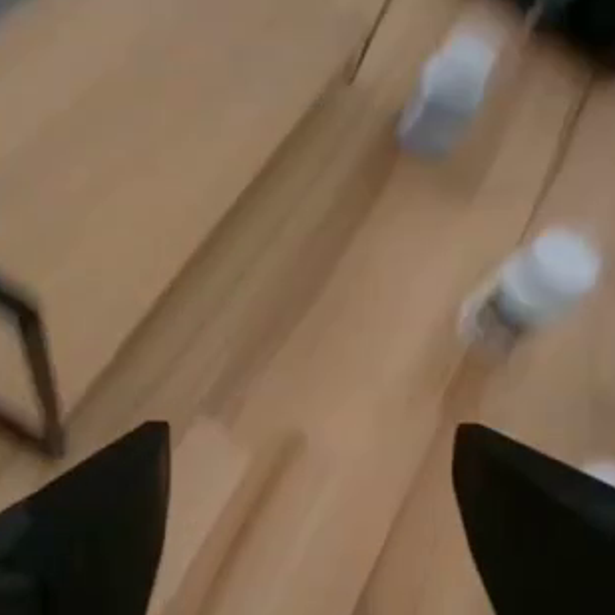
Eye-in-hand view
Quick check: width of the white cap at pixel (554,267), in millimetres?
44 mm
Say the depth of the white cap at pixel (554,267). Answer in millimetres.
378 mm
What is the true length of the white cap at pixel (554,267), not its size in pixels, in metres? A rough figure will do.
0.06 m
